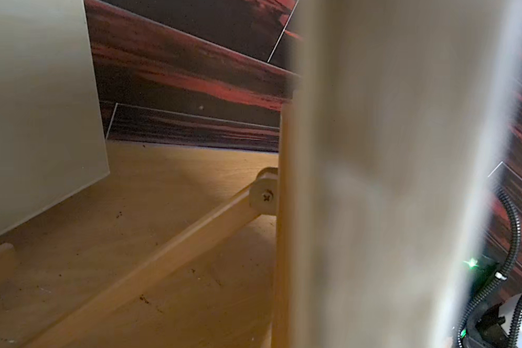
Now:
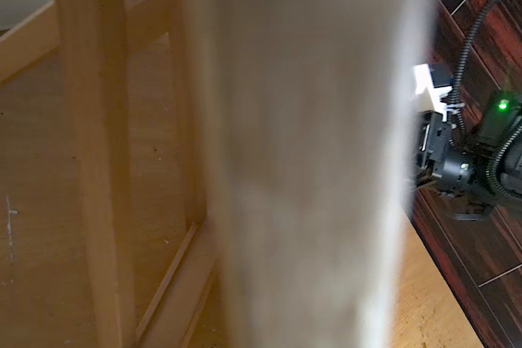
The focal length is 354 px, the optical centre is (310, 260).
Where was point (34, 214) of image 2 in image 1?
out of view
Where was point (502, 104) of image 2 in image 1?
moved
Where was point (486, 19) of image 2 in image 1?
hidden
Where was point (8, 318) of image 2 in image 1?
out of view
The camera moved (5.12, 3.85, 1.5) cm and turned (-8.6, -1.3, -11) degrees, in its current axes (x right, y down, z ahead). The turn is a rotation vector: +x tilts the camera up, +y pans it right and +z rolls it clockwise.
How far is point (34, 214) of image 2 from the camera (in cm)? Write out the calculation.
Match in image 1: out of view, so can't triangulate
Depth ~ 27.4 cm
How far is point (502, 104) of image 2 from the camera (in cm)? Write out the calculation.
Match in image 1: it moved, so can't triangulate
Depth ~ 40.0 cm
